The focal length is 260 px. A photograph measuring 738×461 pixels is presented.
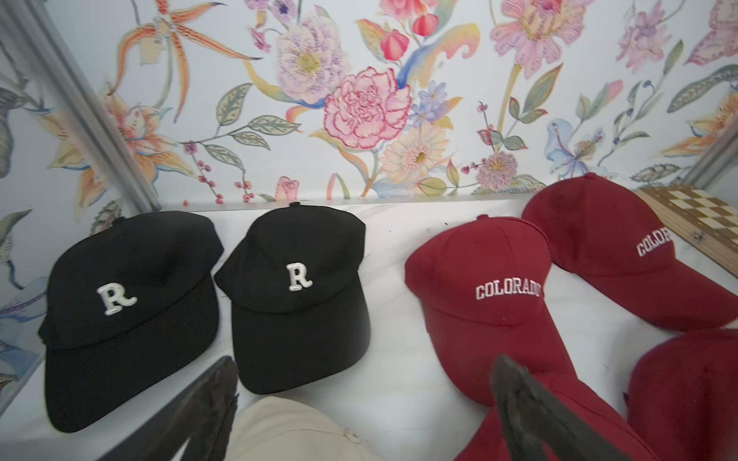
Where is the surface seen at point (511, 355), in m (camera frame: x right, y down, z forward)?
(0.159, 0.134, 0.281)

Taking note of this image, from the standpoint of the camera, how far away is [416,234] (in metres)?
0.45

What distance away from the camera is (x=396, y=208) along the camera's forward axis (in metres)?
0.51

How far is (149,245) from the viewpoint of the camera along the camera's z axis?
1.029 feet

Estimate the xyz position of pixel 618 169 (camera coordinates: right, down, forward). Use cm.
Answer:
(56.7, -11.6, 57.9)

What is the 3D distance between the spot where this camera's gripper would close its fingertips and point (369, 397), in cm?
21.7

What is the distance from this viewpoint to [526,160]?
54.6cm

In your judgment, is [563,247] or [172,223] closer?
[172,223]

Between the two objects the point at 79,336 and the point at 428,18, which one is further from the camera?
the point at 428,18

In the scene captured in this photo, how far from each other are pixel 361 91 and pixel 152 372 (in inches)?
17.82

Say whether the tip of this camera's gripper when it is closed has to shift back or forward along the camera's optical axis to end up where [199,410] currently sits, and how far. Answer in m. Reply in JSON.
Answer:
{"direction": "back", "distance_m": 0.020}

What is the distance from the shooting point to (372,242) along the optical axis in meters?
0.44

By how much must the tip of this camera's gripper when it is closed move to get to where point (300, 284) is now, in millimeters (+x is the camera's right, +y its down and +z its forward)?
(-77, 16, 210)

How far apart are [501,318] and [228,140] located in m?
0.50

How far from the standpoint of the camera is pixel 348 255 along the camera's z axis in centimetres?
35.1

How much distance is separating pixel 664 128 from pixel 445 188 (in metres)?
0.45

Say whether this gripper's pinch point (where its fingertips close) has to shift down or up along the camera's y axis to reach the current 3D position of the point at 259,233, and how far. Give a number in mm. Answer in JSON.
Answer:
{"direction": "up", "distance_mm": 39}

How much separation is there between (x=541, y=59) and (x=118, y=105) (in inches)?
27.67

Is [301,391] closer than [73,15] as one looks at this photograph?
Yes

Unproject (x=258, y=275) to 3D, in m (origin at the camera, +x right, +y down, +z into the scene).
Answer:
(-0.135, 0.060, 0.327)

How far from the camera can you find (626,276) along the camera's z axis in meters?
0.36

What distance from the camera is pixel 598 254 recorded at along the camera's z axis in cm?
37.1

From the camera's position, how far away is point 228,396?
0.294 ft

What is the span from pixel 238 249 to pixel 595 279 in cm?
51.4

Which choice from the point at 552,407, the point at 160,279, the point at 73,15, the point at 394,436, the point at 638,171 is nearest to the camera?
the point at 552,407

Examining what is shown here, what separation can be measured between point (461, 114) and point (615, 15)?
0.26 meters

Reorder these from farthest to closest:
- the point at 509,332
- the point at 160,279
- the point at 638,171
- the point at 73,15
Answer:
1. the point at 638,171
2. the point at 73,15
3. the point at 160,279
4. the point at 509,332
